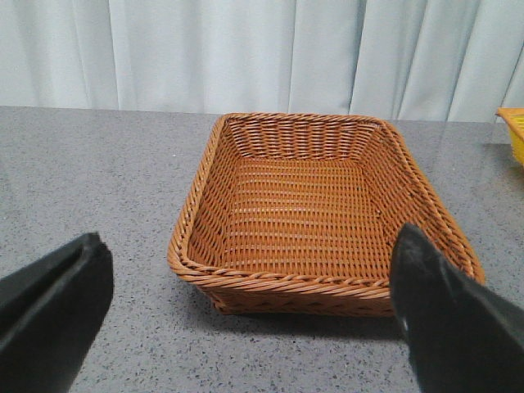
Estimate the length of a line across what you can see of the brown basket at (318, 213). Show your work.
True span ≈ 24.5 cm
Edge pixels: (180, 212), (452, 216)
Span in pixels = sqrt((452 - 180)^2 + (216 - 212)^2) = 272 px
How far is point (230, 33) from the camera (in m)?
0.693
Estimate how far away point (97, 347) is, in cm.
31.3
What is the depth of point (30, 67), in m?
0.714
